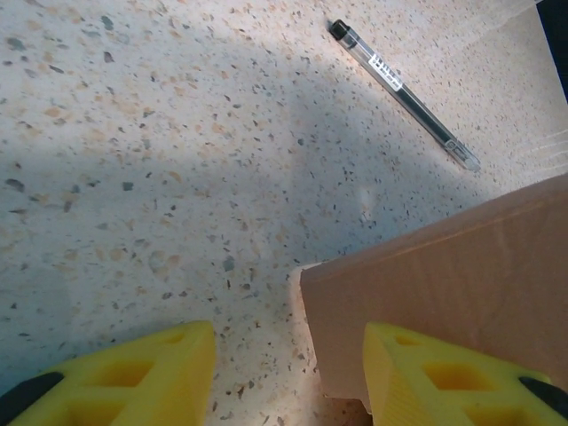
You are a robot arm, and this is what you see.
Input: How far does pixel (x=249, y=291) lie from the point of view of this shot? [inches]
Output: Somewhere near 4.6 inches.
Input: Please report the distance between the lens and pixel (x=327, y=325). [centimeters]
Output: 11.4 centimeters.
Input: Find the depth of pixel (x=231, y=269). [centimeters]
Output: About 11.4 centimeters.
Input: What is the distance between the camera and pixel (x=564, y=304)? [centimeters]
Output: 6.6 centimeters or so.
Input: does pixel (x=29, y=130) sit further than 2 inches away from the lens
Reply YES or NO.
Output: YES
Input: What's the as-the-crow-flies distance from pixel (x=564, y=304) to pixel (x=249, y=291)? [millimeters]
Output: The distance is about 83 millimeters.
